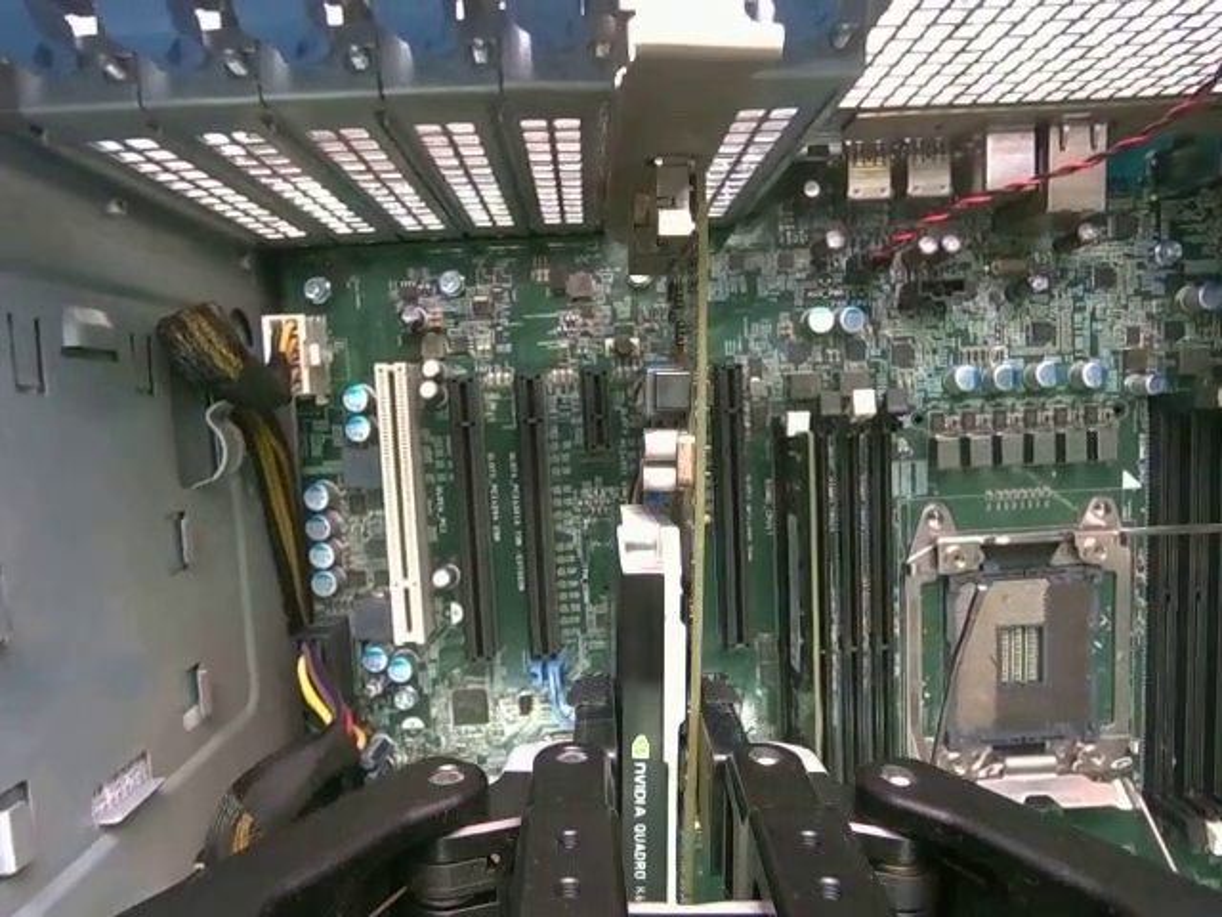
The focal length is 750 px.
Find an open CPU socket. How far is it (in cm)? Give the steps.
Position in the image: (1022, 648)
Edge pixels: (907, 642), (1128, 636)
Apparent size = sqrt((1128 - 907)**2 + (642 - 636)**2) = 221 px
Real size ~ 7.6 cm
Distance = focal length * real size / apparent size = 750 * 7.6 / 221 = 25.8 cm
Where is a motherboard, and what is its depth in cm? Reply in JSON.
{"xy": [514, 383], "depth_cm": 23.8}
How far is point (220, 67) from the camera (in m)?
0.124
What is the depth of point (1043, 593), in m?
0.246
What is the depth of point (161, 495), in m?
0.176
